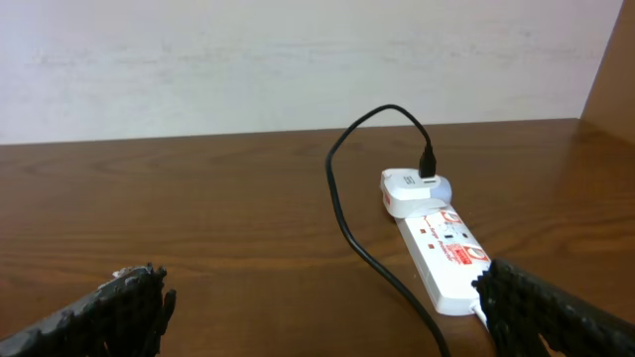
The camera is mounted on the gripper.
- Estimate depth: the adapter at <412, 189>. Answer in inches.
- Around 13.1 inches.
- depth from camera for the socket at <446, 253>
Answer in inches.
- Approximately 11.6 inches.
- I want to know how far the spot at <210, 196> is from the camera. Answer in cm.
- About 42.8 centimetres.
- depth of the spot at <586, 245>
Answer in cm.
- Looks like 33.7 centimetres.
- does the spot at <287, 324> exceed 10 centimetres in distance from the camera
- yes
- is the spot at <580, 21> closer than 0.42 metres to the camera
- no
